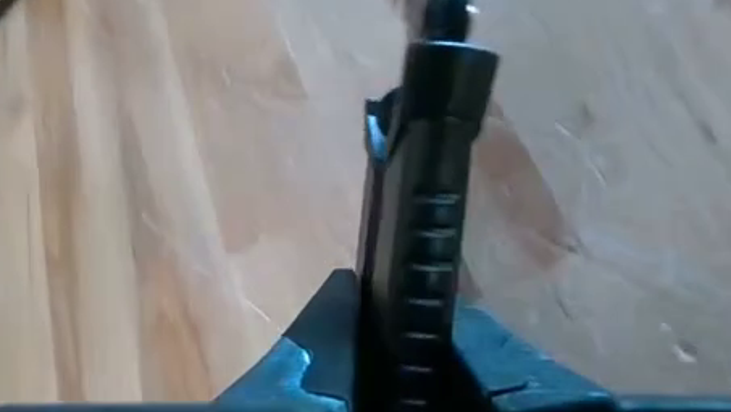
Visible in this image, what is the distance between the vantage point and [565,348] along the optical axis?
0.335 feet

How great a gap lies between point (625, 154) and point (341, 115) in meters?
0.069

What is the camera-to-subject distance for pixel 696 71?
10.1cm

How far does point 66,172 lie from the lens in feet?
0.669

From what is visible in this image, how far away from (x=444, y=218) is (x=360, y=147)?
67 millimetres

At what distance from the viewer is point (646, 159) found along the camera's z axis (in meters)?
0.102

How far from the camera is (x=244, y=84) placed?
0.162 metres

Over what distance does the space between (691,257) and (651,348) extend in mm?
17

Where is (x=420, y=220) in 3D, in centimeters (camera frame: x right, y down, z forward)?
(0.7, 0.2, 7.1)

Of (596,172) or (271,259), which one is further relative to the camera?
(271,259)

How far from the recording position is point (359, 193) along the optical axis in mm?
133

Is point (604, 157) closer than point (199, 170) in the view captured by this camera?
Yes

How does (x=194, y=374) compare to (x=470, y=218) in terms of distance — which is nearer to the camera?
(x=470, y=218)

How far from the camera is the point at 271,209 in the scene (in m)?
0.146

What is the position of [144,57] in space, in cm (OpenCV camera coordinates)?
(-8.4, -5.6, 19.3)

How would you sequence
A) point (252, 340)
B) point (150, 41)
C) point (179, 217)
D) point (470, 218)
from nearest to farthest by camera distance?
point (470, 218)
point (252, 340)
point (179, 217)
point (150, 41)

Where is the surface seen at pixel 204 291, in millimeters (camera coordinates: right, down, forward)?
(-48, 25, 153)

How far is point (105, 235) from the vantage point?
0.182m

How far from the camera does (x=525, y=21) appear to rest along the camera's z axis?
120 mm

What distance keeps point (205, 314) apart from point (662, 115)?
4.88 inches

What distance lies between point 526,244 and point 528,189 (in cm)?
1.2

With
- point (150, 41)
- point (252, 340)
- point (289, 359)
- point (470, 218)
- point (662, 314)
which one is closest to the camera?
point (289, 359)
